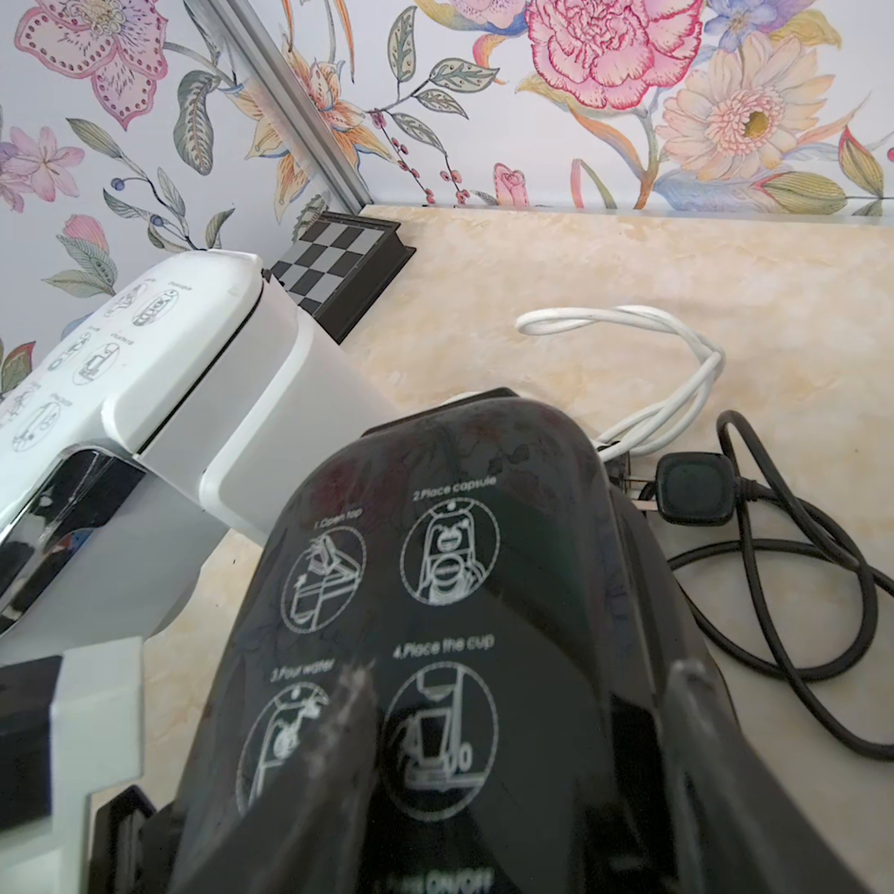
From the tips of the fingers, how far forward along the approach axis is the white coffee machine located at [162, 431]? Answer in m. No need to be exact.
0.13 m.

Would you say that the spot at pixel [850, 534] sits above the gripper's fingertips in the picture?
Yes.

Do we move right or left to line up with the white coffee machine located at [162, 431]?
Left.

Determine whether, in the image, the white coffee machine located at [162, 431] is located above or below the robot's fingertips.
Above.

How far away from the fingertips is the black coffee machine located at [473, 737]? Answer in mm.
11 mm.

